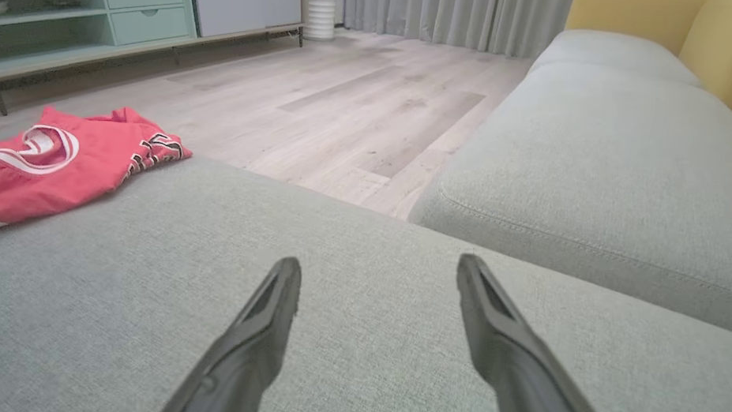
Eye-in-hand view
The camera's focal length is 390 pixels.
- What depth would a depth sensor at the camera report for the spot at [195, 97]? Answer in a sentence.
- Seen from the camera, the spot at [195, 97] lies at a depth of 1.87 meters.
- Check whether the distance from the camera to the spot at [159, 88] exceeds 0.8 meters. (Y/N)
- Y
- Along the viewing direction, how far away is the spot at [71, 398]? Answer in a sentence.
- The distance from the camera to the spot at [71, 398] is 0.19 meters.
- Which lies at a shorter distance from the camera: the spot at [621, 390] or the spot at [103, 71]? Answer in a sentence.
- Of the spot at [621, 390] and the spot at [103, 71], the shallower in depth is the spot at [621, 390].
